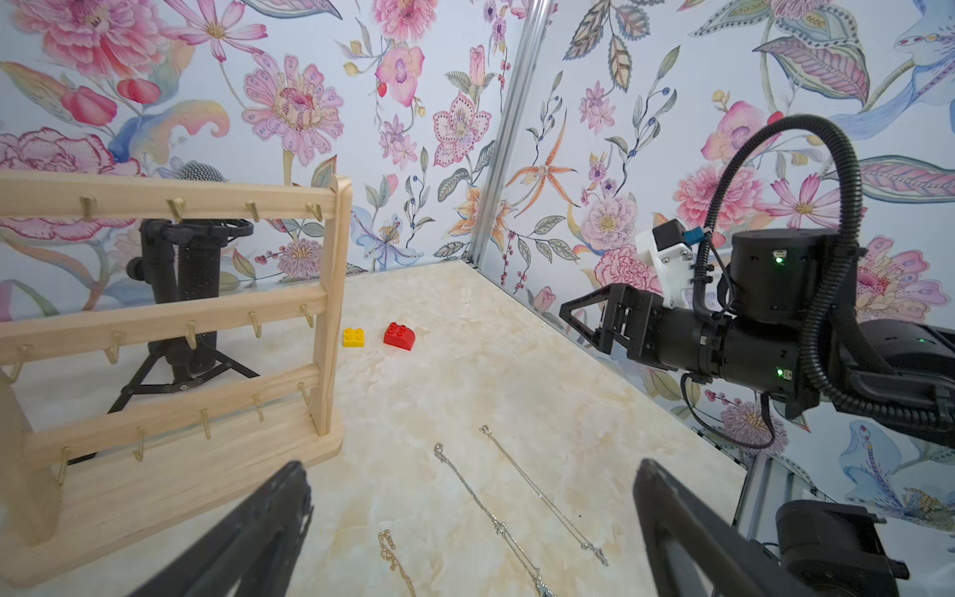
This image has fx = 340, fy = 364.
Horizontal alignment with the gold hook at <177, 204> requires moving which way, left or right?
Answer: left
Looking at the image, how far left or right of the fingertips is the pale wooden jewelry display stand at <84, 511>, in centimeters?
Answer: left 32.0 centimetres
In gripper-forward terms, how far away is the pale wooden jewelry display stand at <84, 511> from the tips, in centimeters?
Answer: approx. 10.7 centimetres
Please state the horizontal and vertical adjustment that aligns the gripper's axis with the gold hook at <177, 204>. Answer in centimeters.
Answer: left 19.1 centimetres and up 3.7 centimetres
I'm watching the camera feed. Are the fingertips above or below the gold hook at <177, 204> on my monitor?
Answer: below
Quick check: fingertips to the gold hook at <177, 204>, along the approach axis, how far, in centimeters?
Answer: approx. 15.4 centimetres
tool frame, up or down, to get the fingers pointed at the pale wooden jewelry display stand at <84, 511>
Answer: down
